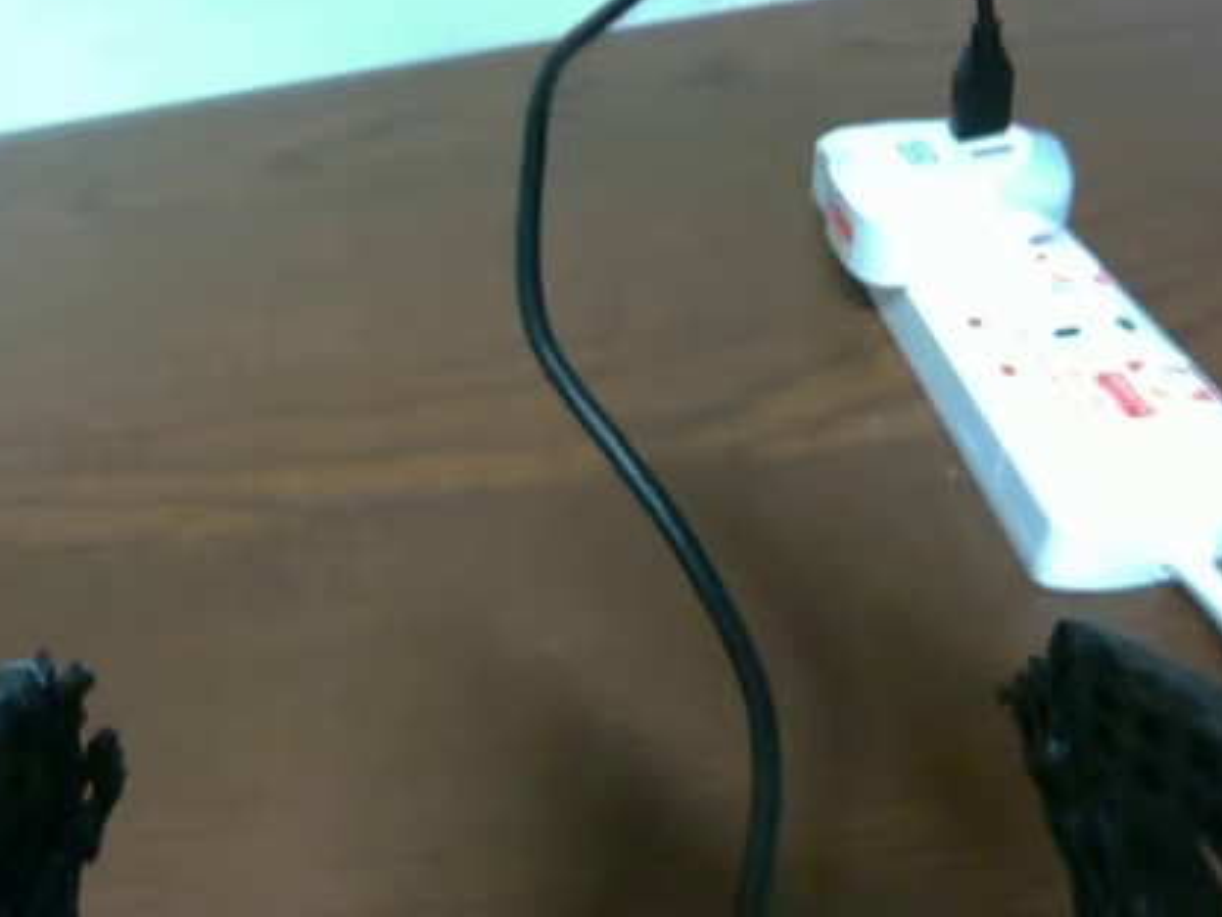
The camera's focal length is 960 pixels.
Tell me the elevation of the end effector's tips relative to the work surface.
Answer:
Roughly 125 mm
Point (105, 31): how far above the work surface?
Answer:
Roughly 51 mm
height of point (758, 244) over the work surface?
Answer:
Roughly 0 mm
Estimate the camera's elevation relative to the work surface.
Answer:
Roughly 212 mm
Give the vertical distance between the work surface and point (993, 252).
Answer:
Roughly 28 mm
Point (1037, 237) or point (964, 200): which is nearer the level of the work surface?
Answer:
Point (1037, 237)
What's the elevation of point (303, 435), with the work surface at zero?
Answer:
Roughly 0 mm
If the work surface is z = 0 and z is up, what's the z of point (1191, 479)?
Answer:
Roughly 24 mm
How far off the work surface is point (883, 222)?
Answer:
Roughly 42 mm
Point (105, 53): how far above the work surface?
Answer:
Roughly 39 mm
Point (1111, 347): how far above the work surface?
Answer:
Roughly 22 mm
